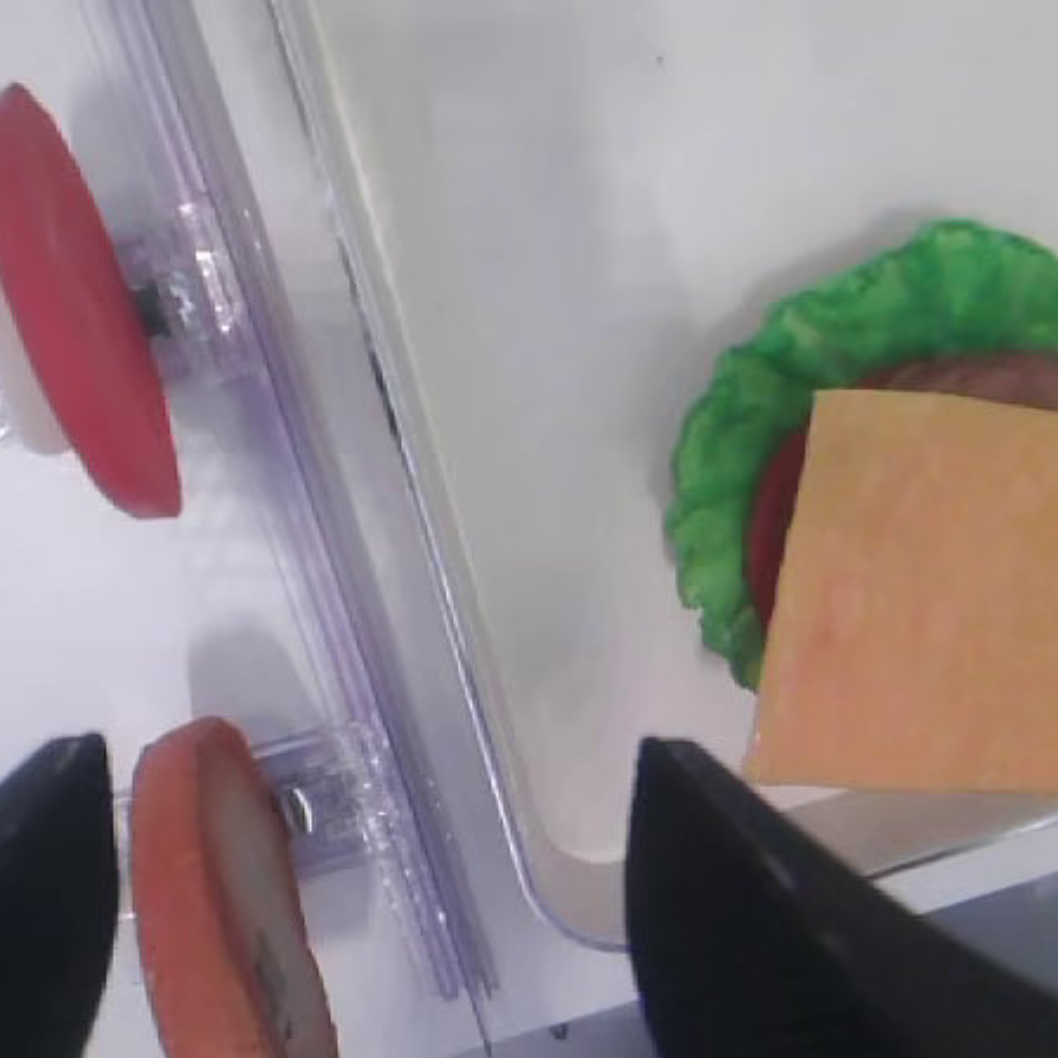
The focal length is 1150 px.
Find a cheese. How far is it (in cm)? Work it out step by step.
Pixel: (943, 636)
Endpoints: (932, 790), (947, 398)
Size in pixels = sqrt((947 - 932)**2 + (790 - 398)**2) = 392 px
Actual size ~ 8.5 cm
Distance from the camera = focal length * actual size / size in pixels = 1150 * 8.5 / 392 = 24.9 cm
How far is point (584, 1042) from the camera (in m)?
0.323
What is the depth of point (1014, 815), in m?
0.297
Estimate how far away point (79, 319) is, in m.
0.186
